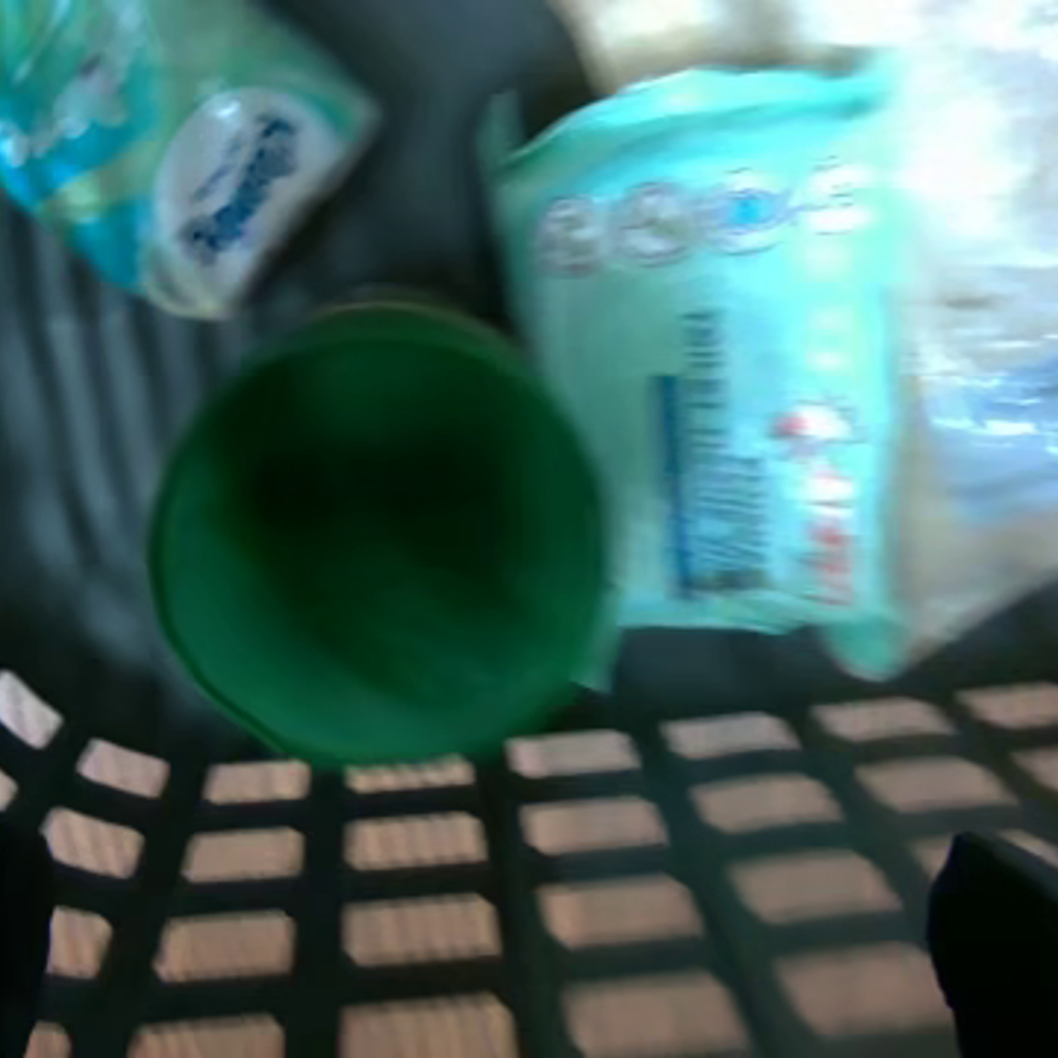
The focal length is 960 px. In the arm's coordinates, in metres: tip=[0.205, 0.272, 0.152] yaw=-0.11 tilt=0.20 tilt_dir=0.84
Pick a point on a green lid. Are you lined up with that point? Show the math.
Green lid: at (380, 530)
Going straight down, the gripper lands at: (437, 678)
Offset right in the image ≈ -0.008 m
Offset up in the image ≈ 0.020 m
Image right, in the arm's axes = (cos(yaw), sin(yaw)) = (cos(-0.11), sin(-0.11)) = (0.994, -0.110)
Image up, in the arm's axes = (-sin(yaw), cos(yaw)) = (0.110, 0.994)
Move = offset right · image right + offset up · image up = -0.008 · (0.994, -0.110) + 0.020 · (0.110, 0.994) = (-0.006, 0.021) m
Target = tip + move = (0.205, 0.272) + (-0.006, 0.021) = (0.199, 0.293) m
Distance to move = √((-0.006)² + 0.021²) = 0.022 m
Lined up (within 0.02 m)? 0.022 ≥ 0.02, so no
